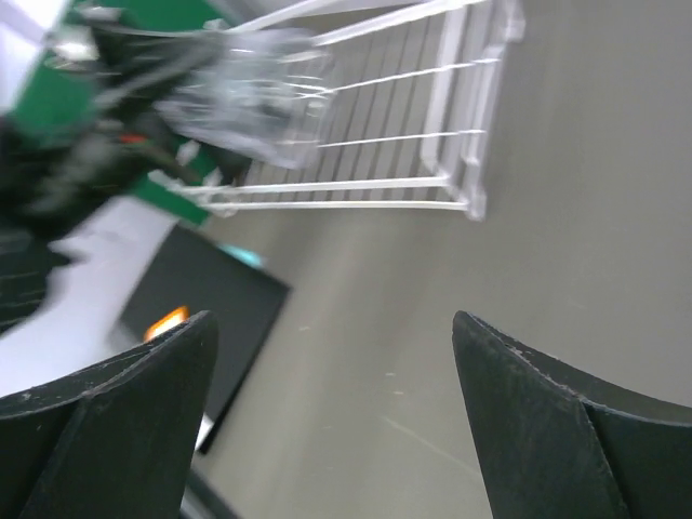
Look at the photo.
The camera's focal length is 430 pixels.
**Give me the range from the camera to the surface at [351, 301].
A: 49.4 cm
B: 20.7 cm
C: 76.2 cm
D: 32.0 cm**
A

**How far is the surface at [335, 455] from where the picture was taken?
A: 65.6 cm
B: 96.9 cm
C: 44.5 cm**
C

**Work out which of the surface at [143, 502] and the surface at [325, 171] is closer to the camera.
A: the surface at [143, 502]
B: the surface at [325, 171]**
A

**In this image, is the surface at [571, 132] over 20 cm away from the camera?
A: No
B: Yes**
B

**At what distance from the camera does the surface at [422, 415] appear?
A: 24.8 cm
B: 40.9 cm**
B

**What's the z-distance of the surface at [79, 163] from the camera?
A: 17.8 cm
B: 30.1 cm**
B

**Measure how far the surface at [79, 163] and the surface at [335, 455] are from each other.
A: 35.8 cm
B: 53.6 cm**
A

